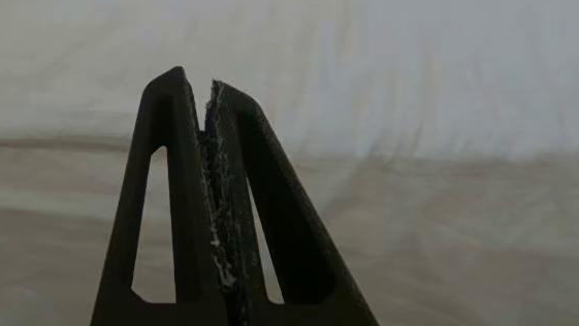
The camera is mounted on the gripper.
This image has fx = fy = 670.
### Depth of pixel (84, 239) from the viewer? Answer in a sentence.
The distance from the camera to pixel (84, 239) is 38.9 centimetres.

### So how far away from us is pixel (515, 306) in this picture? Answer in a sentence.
Relative to the camera, pixel (515, 306) sits at a depth of 45.3 centimetres.

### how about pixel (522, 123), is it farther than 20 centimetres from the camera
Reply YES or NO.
YES

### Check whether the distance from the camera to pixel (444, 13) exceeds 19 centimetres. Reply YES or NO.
YES

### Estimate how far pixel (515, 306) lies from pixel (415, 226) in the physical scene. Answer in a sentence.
The Euclidean distance from pixel (415, 226) to pixel (515, 306) measures 9.9 centimetres.

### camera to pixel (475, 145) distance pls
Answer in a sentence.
From the viewpoint of this photo, pixel (475, 145) is 38.8 centimetres away.

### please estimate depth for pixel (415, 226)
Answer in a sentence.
The depth of pixel (415, 226) is 40.4 centimetres.

